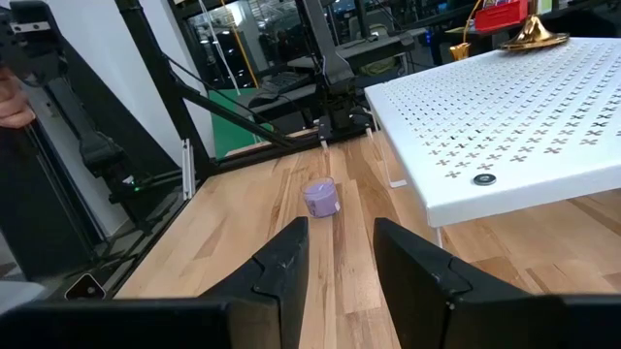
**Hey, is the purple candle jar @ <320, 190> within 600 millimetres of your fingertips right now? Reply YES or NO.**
YES

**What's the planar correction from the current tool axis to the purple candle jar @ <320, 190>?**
left by 5 millimetres; down by 126 millimetres

